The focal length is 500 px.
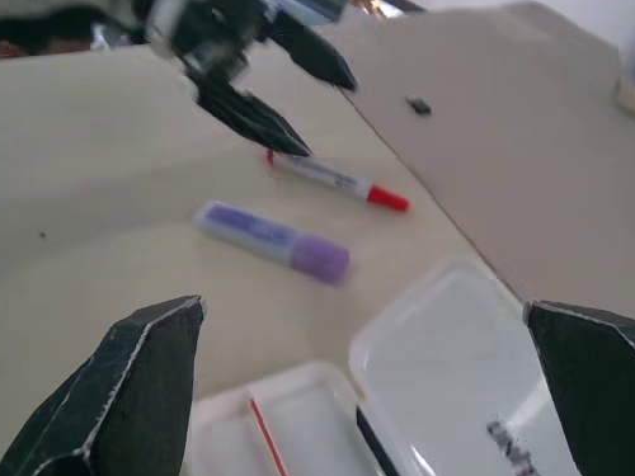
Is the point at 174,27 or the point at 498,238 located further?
the point at 498,238

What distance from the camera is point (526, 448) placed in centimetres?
20.1

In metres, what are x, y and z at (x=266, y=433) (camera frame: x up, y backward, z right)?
(-0.099, -0.248, -0.026)

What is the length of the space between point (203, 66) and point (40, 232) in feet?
0.543

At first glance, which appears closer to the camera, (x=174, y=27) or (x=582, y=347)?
(x=582, y=347)

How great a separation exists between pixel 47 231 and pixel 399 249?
0.245 m

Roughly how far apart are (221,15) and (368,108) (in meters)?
0.228

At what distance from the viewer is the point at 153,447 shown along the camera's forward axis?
7.2cm

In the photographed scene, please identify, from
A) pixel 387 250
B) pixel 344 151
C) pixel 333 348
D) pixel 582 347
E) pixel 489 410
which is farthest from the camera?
pixel 344 151

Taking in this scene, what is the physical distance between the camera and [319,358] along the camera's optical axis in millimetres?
281

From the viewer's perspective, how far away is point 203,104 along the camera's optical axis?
12.60 inches

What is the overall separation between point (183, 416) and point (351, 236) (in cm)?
28.0

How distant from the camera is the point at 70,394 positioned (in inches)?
2.49

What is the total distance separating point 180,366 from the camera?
0.086 metres

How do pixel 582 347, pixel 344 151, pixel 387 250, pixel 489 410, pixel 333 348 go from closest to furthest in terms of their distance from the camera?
pixel 582 347 < pixel 489 410 < pixel 333 348 < pixel 387 250 < pixel 344 151

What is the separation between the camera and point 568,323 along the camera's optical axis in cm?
8.5

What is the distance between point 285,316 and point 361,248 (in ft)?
0.266

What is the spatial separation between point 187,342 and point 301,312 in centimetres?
21.8

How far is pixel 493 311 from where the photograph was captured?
0.231 meters

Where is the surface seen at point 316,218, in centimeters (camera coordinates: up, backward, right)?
(1.4, -37.4, 0.0)

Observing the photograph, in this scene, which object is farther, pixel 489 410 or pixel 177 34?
pixel 177 34

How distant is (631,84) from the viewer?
507 millimetres

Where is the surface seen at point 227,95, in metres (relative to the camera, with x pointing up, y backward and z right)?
(0.088, -0.314, -0.055)
